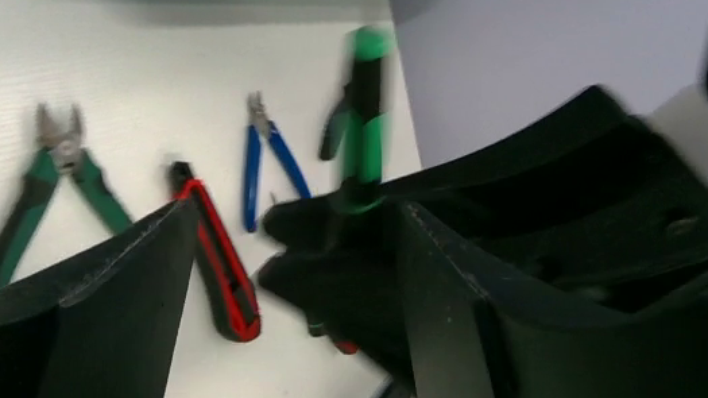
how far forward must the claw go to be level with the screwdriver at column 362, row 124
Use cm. 0.5cm
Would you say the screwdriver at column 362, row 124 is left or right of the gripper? right
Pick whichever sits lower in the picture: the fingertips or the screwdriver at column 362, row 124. the fingertips
